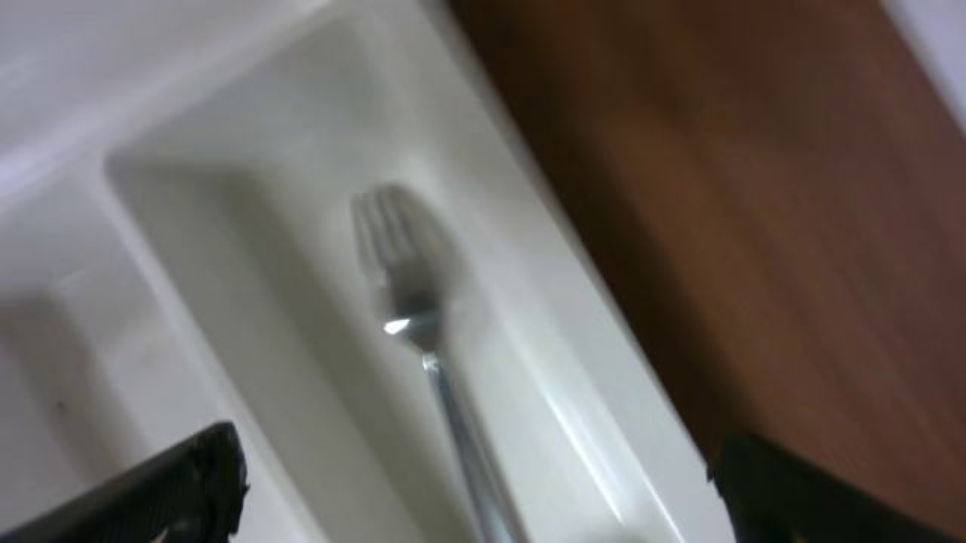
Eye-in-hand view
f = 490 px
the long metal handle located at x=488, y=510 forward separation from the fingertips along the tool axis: 7.2 centimeters
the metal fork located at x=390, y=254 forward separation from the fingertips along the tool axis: 11.7 centimeters
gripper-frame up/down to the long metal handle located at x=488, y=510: 10.6 centimeters down
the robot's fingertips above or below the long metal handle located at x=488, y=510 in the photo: above
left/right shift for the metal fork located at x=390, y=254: 3.8 centimeters to the left
